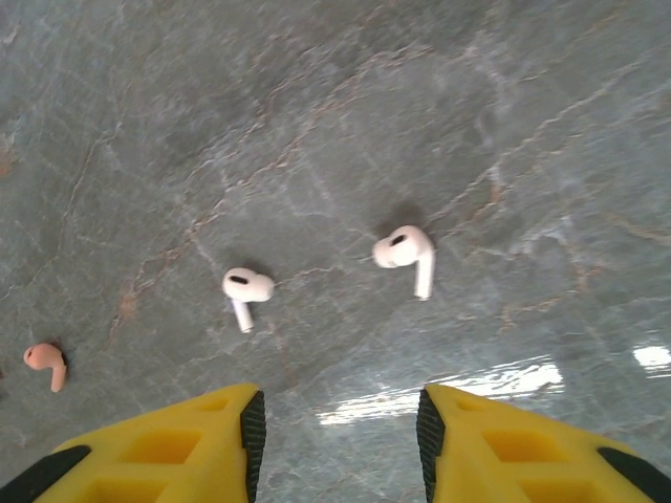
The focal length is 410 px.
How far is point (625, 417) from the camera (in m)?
0.168
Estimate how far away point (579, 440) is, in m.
0.065
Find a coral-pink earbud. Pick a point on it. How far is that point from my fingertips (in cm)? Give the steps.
Where the fingertips would meet: at (341, 402), depth ≈ 9.3 cm
Coral-pink earbud: at (45, 359), depth ≈ 23.8 cm
Forward = object depth − fingertip depth = 23.8 − 9.3 = 14.5 cm
Right of the fingertips ≈ -17.3 cm
Down from the fingertips ≈ 3.1 cm
Straight-line distance = √(forward² + right² + down²) = √(14.5² + (-17.3)² + 3.1²) = 22.8 cm
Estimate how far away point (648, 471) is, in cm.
5.8
